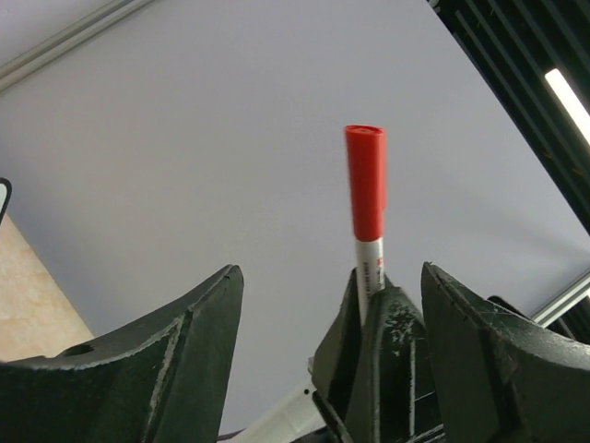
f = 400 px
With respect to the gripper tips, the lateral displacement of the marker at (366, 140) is 0.010 m to the right.
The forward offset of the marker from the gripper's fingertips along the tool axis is 0.013 m.
